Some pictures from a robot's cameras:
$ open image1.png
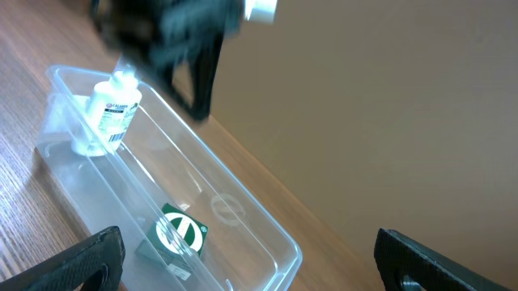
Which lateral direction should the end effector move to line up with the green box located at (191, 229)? left
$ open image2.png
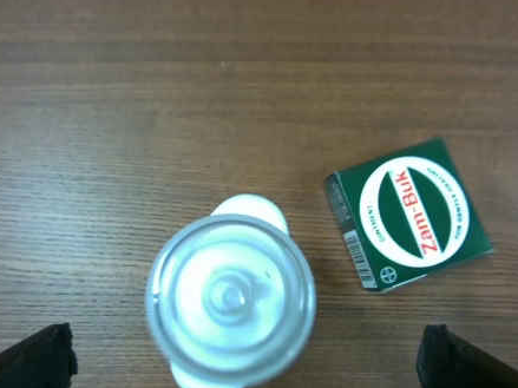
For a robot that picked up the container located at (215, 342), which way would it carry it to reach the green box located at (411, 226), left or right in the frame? right
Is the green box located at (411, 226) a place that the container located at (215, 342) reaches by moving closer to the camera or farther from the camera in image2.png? farther
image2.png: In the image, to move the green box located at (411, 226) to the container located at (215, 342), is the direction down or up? down
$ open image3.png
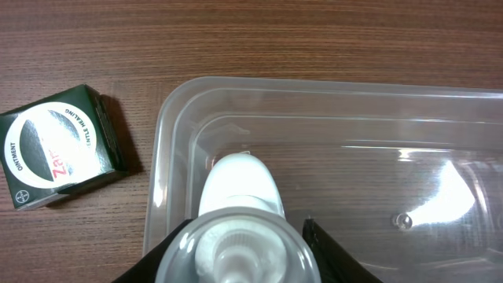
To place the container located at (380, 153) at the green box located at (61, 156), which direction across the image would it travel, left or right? left
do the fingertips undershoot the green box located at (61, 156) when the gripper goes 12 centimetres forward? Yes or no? no
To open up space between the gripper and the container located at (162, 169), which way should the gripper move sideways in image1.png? right
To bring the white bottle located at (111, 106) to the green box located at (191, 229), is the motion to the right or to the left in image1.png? right
